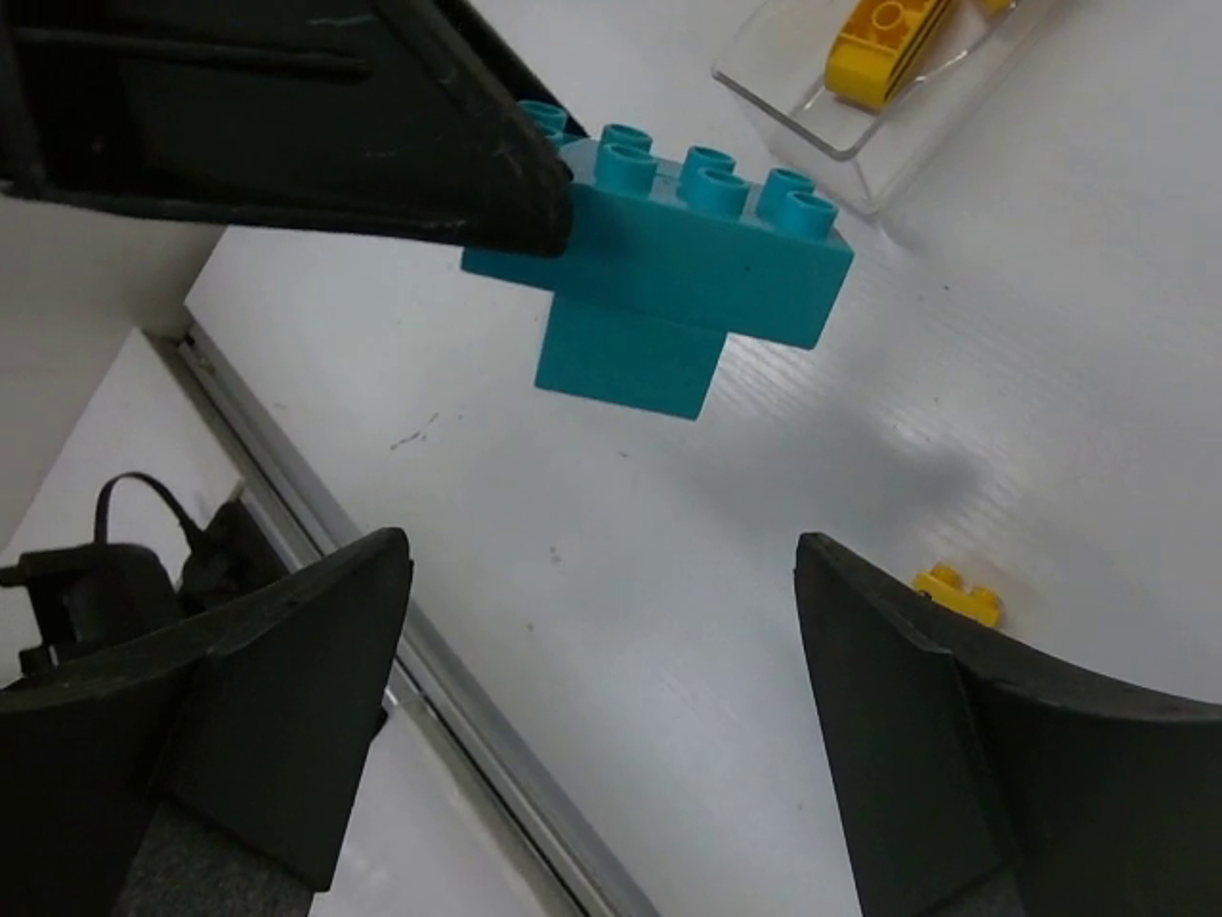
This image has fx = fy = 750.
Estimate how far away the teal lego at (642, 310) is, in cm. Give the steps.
Actual size ≈ 4.4 cm
Opposite edges: (618, 402), (685, 157)
Size in the image = √((685 − 618)² + (402 − 157)²) = 254 px
Depth = focal length × actual size / size in the image = 750 × 4.4 / 254 = 13.0 cm
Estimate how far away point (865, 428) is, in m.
0.328
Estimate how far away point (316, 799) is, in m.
0.108
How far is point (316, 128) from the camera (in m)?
0.112
